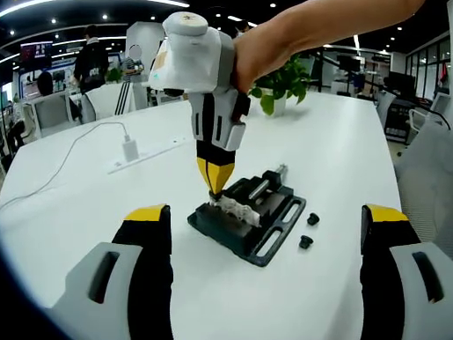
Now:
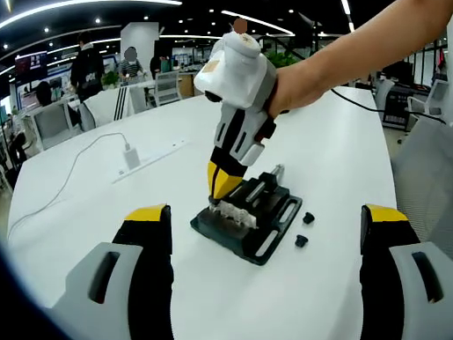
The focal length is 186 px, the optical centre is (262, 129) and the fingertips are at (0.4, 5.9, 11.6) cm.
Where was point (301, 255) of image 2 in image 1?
[305, 256]
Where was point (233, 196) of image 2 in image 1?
[235, 193]
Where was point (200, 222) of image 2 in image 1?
[199, 217]
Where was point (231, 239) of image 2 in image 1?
[232, 237]
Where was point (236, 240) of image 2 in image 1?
[236, 238]
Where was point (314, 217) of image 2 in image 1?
[319, 218]
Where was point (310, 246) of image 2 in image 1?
[315, 247]
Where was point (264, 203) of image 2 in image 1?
[266, 202]
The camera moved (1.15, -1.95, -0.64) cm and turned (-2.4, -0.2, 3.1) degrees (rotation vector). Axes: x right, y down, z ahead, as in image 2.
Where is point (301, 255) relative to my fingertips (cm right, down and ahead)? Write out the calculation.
Match in image 1: (305, 256)
Lens distortion: too large to triangulate
Estimated depth ~ 21.2 cm
Right of the camera ~ 5.3 cm
Down from the camera ~ 17.4 cm
From the fingertips = (right, down, depth) - fingertips = (5.3, 17.4, 21.2) - (0.4, 5.9, 11.6) = (4.9, 11.5, 9.6) cm
If I closed now, would that point be between the fingertips? no
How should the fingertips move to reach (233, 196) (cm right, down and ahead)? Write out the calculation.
Match in image 1: (235, 193)
Lens distortion: too large to triangulate
Estimated depth ~ 30.1 cm
Right of the camera ~ -5.0 cm
Down from the camera ~ 11.5 cm
From the fingertips = (right, down, depth) - fingertips = (-5.0, 11.5, 30.1) - (0.4, 5.9, 11.6) = (-5.4, 5.6, 18.5) cm
If I closed now, would that point be between the fingertips? no
